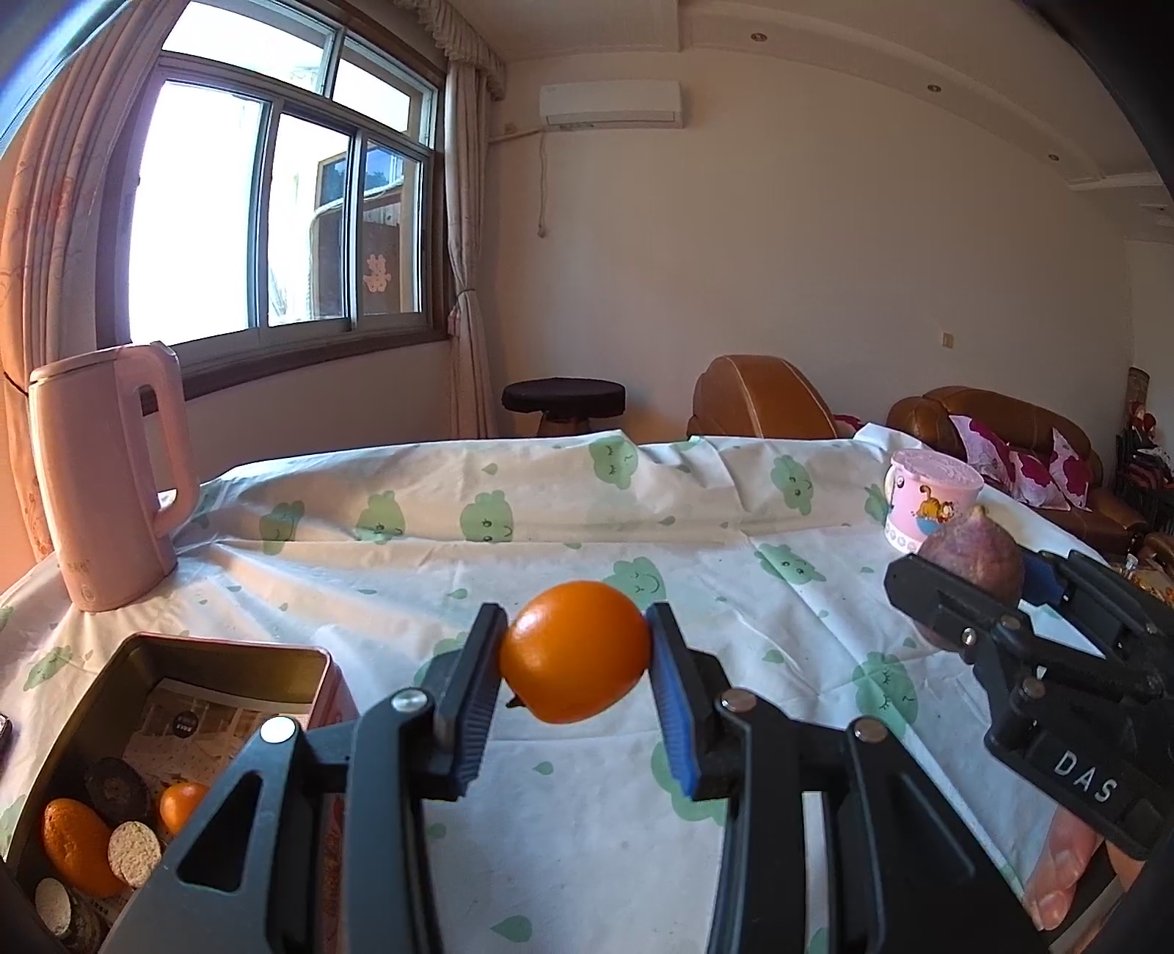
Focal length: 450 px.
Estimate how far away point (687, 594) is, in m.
0.30
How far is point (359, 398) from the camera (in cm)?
158.2
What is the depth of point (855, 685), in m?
0.20
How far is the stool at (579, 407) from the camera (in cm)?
210.5
